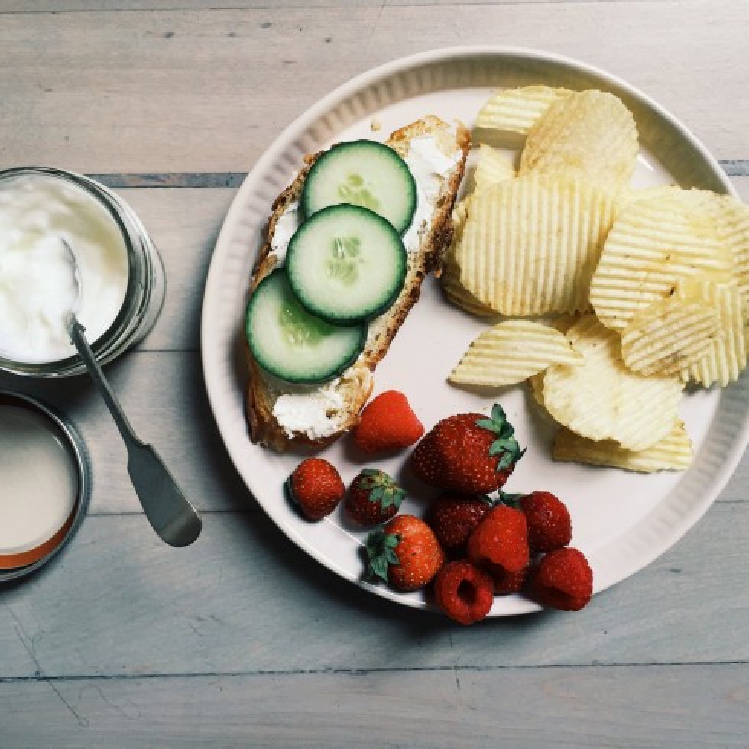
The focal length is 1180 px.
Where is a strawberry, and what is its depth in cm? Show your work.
Location: (468, 453)
Endpoints: (411, 466), (515, 440)
Size in the image = sqrt((515 - 411)**2 + (466 - 440)**2) = 107 px
Physical size ~ 4.0 cm
Distance from the camera = focal length * physical size / size in the image = 1180 * 4.0 / 107 = 44.1 cm
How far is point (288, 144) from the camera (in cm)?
45.4
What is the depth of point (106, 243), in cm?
43.3
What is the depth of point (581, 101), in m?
0.444
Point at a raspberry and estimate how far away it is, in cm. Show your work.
Location: (387, 424)
Endpoints: (355, 442), (411, 411)
Size in the image = sqrt((411 - 355)**2 + (442 - 411)**2) = 64 px
Physical size ~ 2.4 cm
Distance from the camera = focal length * physical size / size in the image = 1180 * 2.4 / 64 = 44.2 cm
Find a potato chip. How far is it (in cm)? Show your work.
Location: (534, 245)
Endpoints: (463, 288), (610, 197)
Size in the image = sqrt((610 - 463)**2 + (288 - 197)**2) = 173 px
Physical size ~ 6.4 cm
Distance from the camera = focal length * physical size / size in the image = 1180 * 6.4 / 173 = 43.7 cm
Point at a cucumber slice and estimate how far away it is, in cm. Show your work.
Location: (346, 263)
Endpoints: (286, 252), (404, 275)
Size in the image = sqrt((404 - 286)**2 + (275 - 252)**2) = 120 px
Physical size ~ 4.3 cm
Distance from the camera = focal length * physical size / size in the image = 1180 * 4.3 / 120 = 42.3 cm
